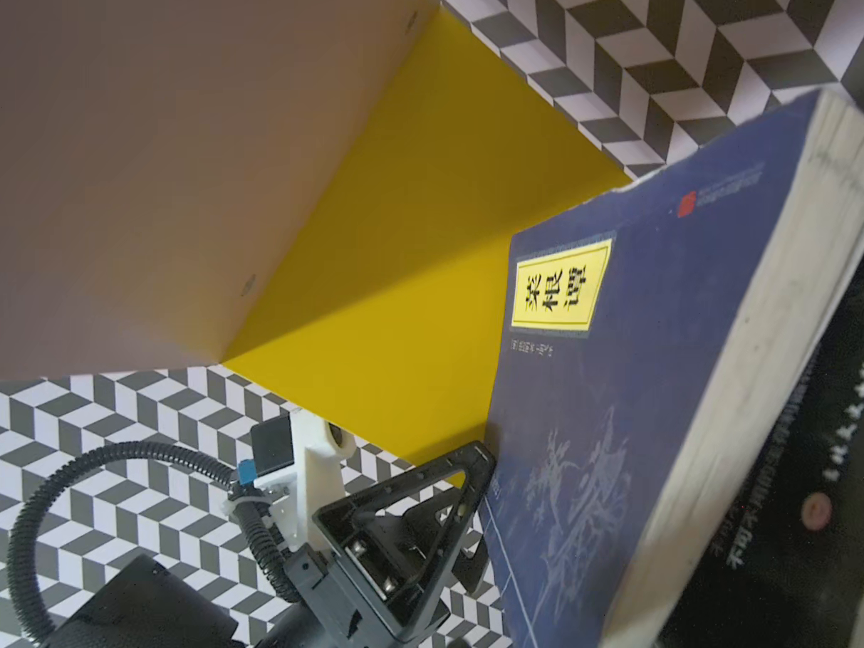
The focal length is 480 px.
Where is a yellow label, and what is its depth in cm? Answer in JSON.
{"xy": [559, 281], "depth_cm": 17.4}
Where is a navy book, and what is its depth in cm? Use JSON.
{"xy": [673, 288], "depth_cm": 9.6}
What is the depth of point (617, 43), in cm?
26.4
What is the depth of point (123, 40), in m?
0.075
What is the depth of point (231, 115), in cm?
11.5
